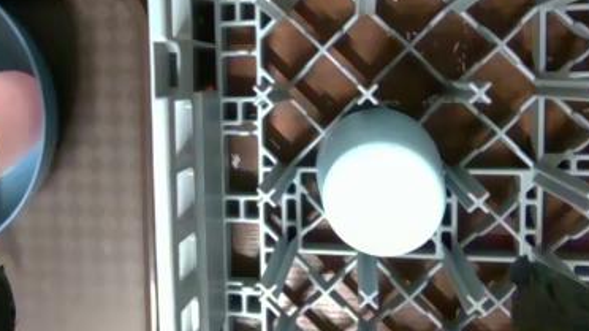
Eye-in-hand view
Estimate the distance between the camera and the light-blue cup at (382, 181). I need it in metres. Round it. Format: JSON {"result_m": 0.25}
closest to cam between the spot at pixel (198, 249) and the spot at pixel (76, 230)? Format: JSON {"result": "spot at pixel (198, 249)"}
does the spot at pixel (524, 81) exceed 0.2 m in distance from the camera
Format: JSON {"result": true}
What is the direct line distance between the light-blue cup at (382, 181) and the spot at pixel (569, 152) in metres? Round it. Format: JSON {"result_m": 0.15}
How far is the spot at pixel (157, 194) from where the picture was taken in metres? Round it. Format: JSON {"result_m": 0.27}
